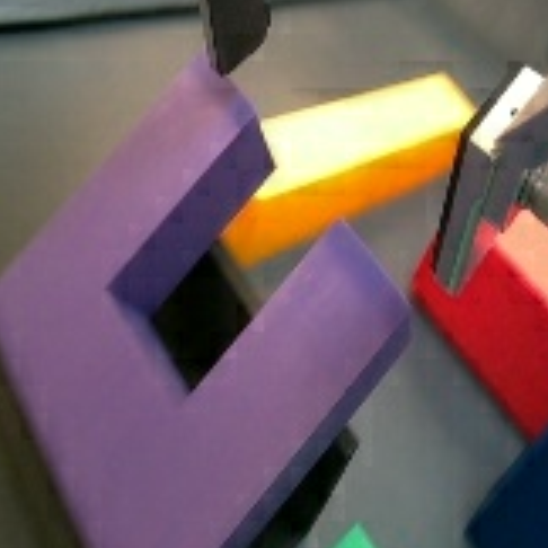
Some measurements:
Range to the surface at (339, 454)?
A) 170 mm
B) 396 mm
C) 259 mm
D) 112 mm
A) 170 mm

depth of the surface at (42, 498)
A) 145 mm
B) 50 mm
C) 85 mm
A) 145 mm

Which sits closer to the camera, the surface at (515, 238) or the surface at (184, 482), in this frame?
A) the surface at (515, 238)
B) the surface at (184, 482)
B) the surface at (184, 482)

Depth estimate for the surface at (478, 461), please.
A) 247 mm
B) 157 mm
A) 247 mm

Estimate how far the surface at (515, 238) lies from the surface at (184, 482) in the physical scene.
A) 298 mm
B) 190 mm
B) 190 mm

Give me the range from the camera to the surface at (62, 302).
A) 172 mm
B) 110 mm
A) 172 mm

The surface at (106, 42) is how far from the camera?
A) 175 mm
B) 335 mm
B) 335 mm

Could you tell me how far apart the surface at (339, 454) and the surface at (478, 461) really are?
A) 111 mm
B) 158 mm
A) 111 mm

